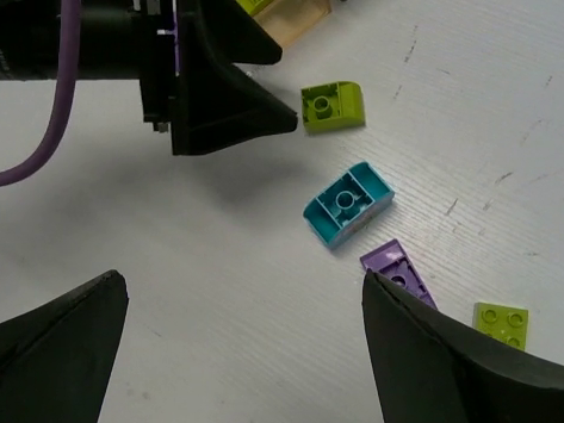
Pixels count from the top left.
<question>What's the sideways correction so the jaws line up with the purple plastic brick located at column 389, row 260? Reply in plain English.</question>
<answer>Lining my fingers up with the purple plastic brick located at column 389, row 260 takes a sideways move of 9.7 cm to the right.</answer>
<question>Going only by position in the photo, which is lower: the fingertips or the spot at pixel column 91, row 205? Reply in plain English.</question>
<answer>In the photo, the fingertips appear lower than the spot at pixel column 91, row 205.</answer>
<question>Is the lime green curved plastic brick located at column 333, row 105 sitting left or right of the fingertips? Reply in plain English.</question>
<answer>To bring the tool in line with the lime green curved plastic brick located at column 333, row 105, nudge it right.</answer>
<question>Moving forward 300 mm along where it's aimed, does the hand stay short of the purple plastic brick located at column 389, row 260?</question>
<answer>no</answer>
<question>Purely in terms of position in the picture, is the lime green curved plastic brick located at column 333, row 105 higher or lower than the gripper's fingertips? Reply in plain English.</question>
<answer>In the picture, the lime green curved plastic brick located at column 333, row 105 appears higher than the gripper's fingertips.</answer>
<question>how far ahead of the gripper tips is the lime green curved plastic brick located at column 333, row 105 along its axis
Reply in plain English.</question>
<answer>Ignoring sideways offset, the lime green curved plastic brick located at column 333, row 105 is ahead of the fingertips along the gripper's axis by 23.8 cm.</answer>
